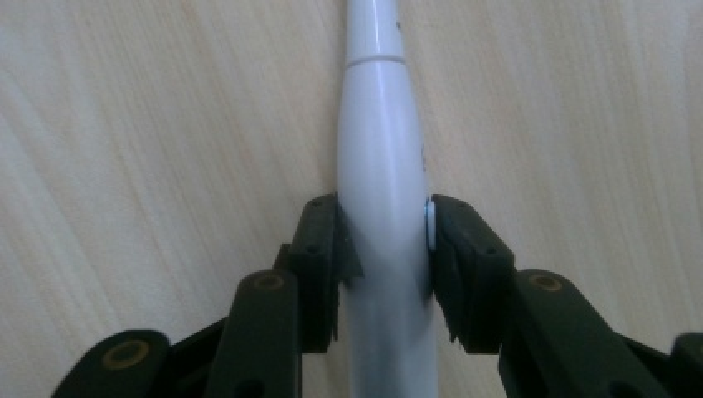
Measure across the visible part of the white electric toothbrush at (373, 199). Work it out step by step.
Physical span ~ 2.1 cm
Edges: (340, 201), (426, 197)
Span in the image = sqrt((426 - 340)**2 + (201 - 197)**2) = 86 px
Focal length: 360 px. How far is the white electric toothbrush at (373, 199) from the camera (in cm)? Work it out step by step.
Distance from the camera = focal length * physical span / span in the image = 360 * 2.1 / 86 = 8.8 cm
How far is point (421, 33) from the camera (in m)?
0.111
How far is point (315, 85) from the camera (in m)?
0.111
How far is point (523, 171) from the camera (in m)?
0.119
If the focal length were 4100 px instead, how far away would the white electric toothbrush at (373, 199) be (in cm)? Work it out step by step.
Distance from the camera = focal length * physical span / span in the image = 4100 * 2.1 / 86 = 100.1 cm
